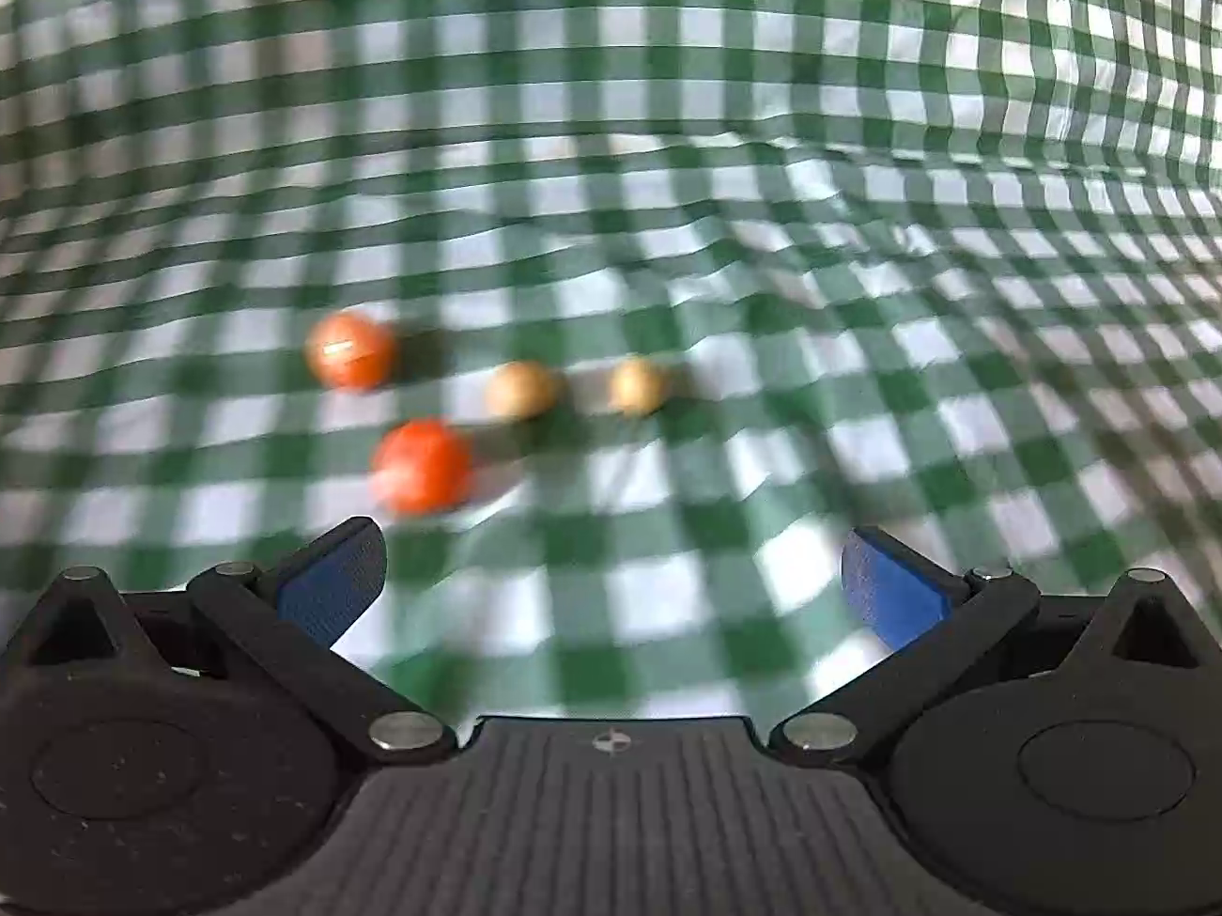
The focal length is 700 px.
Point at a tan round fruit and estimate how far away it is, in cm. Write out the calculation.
Pixel: (520, 392)
Edges: (487, 390), (557, 390)
Size in the image = 557 - 487 = 70 px
Physical size ≈ 3.1 cm
Distance from the camera = focal length · physical size / size in the image = 700 · 3.1 / 70 = 31.0 cm
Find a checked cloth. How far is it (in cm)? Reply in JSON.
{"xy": [828, 74], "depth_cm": 52.0}
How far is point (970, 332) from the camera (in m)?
0.35
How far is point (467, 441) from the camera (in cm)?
29.7
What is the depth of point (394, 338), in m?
0.34
